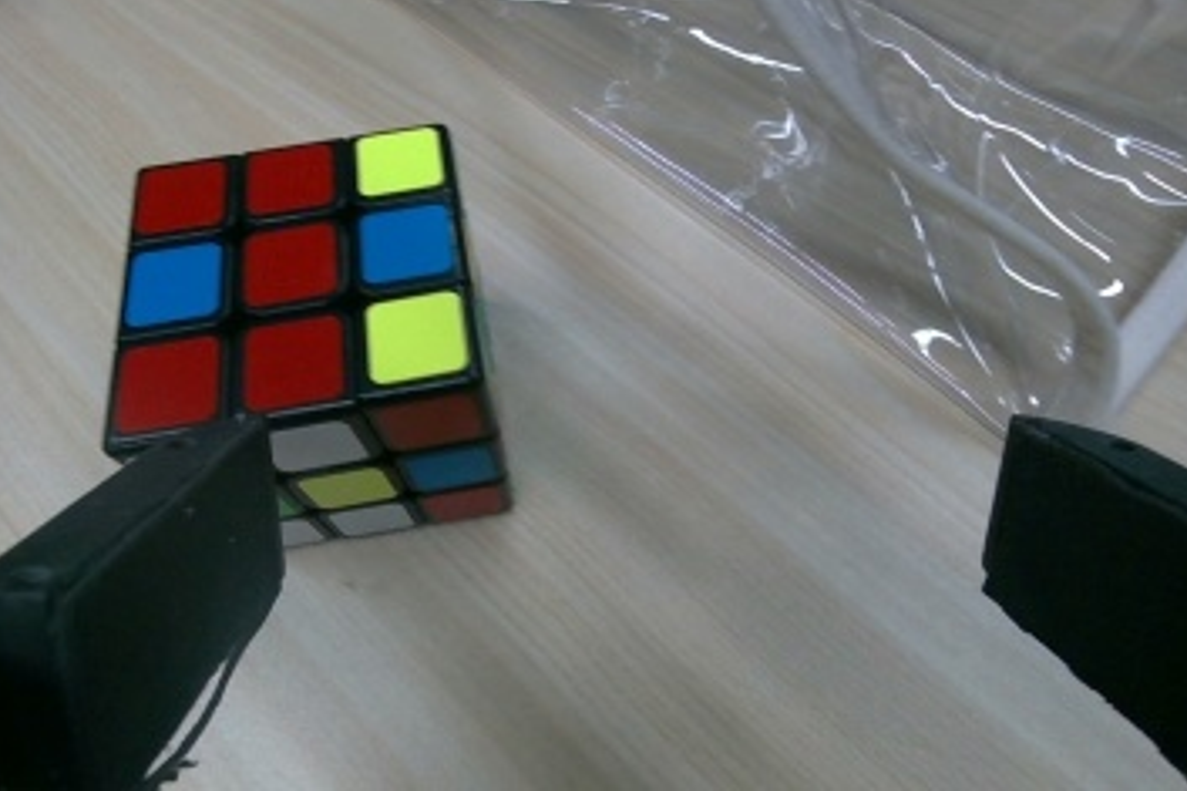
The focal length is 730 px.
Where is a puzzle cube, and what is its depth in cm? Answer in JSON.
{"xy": [300, 324], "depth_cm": 11.2}
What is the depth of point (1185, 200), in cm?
19.3
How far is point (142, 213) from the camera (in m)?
0.12
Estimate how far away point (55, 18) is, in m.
0.24
